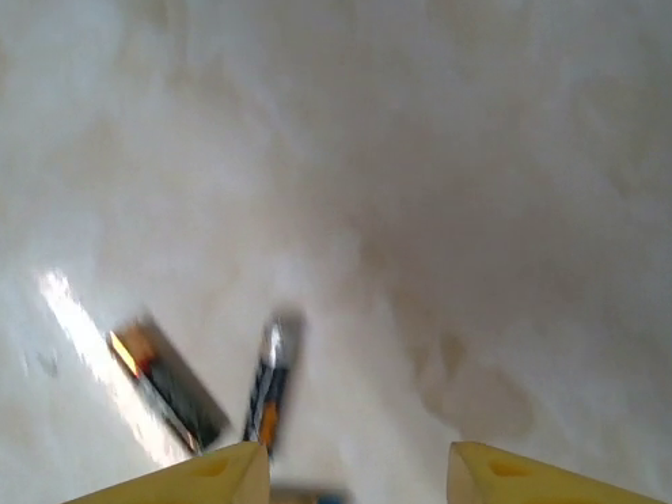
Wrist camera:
distance from camera to the batteries at (270, 383)?
a) 15.1 cm
b) 31.3 cm
Answer: a
what depth is the spot at (219, 252) at
a) 15.9 cm
b) 10.6 cm
c) 7.0 cm
d) 4.7 cm
Answer: a
Estimate the distance from the camera to the spot at (243, 105).
a) 56.2 cm
b) 8.4 cm
c) 29.8 cm
d) 15.8 cm
Answer: d
How far into the scene is the spot at (167, 118), counting from the camera?
a) 8.4 cm
b) 15.9 cm
Answer: b
From where this photo was taken, how far away is the spot at (42, 462)?
a) 8.8 cm
b) 16.2 cm
Answer: b
At what distance from the camera does the spot at (667, 476) appear?
a) 15.4 cm
b) 32.1 cm
Answer: a
Tell me the distance from the camera to the spot at (580, 165).
a) 26.0 cm
b) 9.2 cm
c) 15.4 cm
Answer: c
Estimate how far from the lens the spot at (458, 337) is.
a) 52.6 cm
b) 8.5 cm
c) 15.6 cm
d) 28.7 cm
Answer: c
